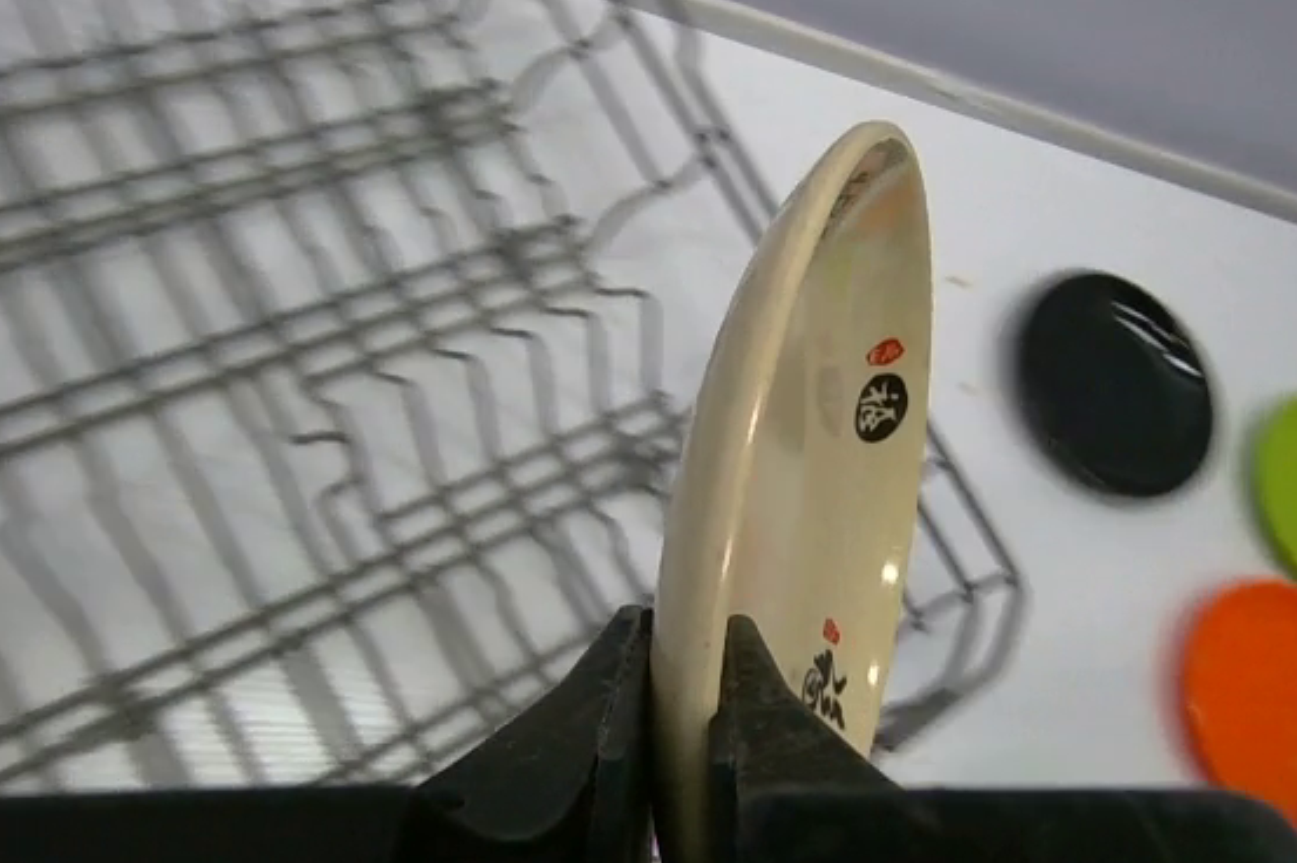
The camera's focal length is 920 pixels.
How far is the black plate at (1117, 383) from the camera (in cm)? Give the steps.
Actual span: about 14.5 cm
Edges: (1027, 304), (1197, 473)
Apparent span = sqrt((1197 - 1027)^2 + (473 - 304)^2) = 240 px
Distance = focal length * actual span / apparent span = 920 * 14.5 / 240 = 55.6 cm
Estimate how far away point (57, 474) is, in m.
0.354
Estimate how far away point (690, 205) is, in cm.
49.7
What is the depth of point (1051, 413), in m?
0.530
